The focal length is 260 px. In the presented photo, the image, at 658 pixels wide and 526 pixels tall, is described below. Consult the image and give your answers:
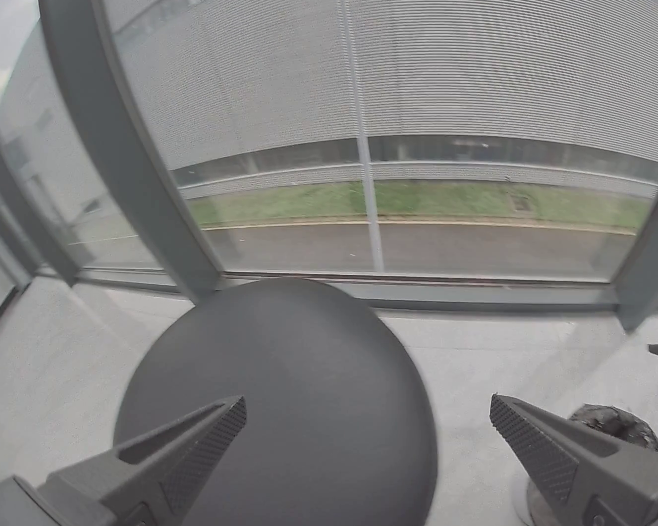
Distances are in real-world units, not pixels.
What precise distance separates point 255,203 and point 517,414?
72.0 centimetres

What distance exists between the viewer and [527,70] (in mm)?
314

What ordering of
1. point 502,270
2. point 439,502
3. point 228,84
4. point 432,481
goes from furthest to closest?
point 502,270 > point 228,84 > point 439,502 > point 432,481

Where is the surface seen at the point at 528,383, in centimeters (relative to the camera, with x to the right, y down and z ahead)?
(48.0, 29.5, 47.3)

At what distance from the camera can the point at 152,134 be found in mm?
586

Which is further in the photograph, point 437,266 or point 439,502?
point 437,266

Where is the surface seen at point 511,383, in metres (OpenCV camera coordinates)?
(0.436, 0.294, 0.489)

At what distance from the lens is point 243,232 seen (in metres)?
0.784

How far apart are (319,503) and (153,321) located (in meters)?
1.079

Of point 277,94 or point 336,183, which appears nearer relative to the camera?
point 277,94

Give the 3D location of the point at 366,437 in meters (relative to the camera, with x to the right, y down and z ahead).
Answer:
(0.021, 0.113, 0.145)

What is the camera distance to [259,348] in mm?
212

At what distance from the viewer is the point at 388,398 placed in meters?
0.162

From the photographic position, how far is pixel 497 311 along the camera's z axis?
0.640 metres

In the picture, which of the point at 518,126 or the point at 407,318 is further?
the point at 407,318

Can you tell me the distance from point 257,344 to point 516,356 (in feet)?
2.131

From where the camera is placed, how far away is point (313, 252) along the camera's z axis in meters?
0.769

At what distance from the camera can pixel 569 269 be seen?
0.563 m

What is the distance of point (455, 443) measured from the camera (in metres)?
0.434

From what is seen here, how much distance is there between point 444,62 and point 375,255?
1.639 feet

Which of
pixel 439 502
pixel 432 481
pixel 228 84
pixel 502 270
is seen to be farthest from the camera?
pixel 502 270

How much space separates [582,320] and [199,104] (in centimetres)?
118.6

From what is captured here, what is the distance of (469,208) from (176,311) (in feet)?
3.516
